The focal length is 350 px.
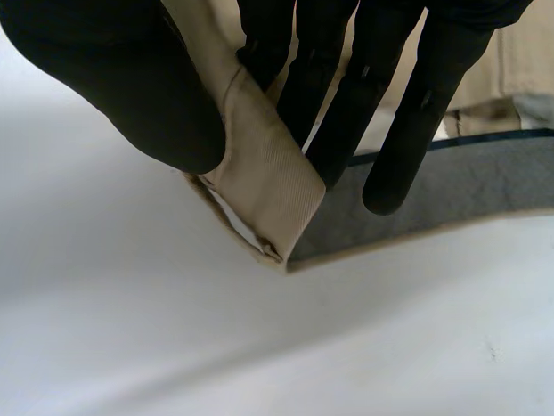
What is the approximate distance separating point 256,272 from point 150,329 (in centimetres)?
6.4

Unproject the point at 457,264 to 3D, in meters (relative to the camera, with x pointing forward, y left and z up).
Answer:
(0.194, -0.099, -0.031)

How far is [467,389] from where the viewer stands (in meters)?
0.20

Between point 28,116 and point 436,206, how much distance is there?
0.721 feet

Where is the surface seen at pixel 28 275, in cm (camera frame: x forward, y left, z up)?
(18.1, 13.0, -3.5)

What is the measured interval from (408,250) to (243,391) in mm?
118

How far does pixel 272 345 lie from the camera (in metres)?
0.19

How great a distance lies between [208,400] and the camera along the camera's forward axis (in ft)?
0.62

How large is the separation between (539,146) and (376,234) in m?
0.10

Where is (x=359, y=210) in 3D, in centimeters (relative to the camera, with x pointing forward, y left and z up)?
(18.8, -4.4, -0.1)

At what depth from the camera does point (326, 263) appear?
0.619 feet

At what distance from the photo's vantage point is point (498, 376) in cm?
19.7

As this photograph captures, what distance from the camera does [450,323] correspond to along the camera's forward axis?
7.66 inches

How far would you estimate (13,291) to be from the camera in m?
0.18

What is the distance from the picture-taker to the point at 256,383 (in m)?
0.19

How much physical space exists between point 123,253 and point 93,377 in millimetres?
68

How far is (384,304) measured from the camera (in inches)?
7.59

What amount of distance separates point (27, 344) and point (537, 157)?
0.29 meters
